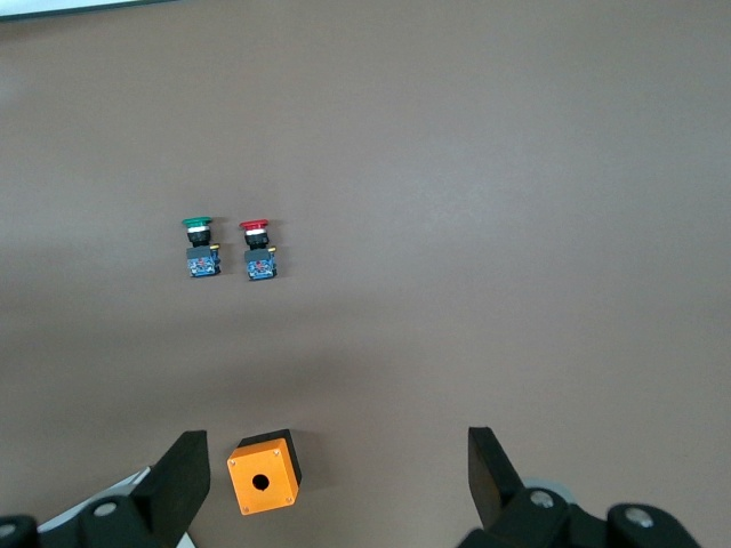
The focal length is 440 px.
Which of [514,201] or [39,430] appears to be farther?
[39,430]

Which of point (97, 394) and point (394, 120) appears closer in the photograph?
point (394, 120)

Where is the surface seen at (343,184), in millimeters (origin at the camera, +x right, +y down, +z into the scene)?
(-34, -124, 599)

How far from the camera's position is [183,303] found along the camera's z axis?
0.616m

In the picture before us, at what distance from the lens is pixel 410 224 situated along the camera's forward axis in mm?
601

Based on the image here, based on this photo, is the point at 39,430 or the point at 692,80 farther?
the point at 39,430

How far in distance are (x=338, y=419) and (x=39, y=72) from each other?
630 mm

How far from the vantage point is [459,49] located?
1.908 ft

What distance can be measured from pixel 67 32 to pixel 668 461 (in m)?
1.020

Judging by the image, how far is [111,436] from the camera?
63.3 centimetres

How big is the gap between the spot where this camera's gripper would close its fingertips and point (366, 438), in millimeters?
493

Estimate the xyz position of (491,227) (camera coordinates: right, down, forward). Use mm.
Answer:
(168, -65, 599)

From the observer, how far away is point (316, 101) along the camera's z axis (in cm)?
59.1

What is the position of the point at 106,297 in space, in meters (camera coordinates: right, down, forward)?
(-0.368, 0.030, 0.618)

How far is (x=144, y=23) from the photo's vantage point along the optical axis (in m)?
0.589

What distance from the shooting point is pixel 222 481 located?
63.5 centimetres

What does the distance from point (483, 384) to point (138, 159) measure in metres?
0.569

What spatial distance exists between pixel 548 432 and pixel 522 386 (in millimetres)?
77

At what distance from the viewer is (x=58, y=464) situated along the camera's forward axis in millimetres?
638

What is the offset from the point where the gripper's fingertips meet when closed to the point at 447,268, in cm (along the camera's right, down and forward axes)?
(11.9, -6.9, 44.1)

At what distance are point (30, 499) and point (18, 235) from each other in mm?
385

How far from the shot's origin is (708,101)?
579 millimetres

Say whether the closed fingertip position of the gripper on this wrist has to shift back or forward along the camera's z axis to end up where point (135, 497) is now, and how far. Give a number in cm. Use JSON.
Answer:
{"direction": "back", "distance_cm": 4.9}

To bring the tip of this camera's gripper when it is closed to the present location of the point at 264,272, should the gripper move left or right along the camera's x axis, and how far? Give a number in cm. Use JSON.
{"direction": "left", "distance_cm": 12.6}

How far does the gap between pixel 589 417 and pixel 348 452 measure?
343 mm
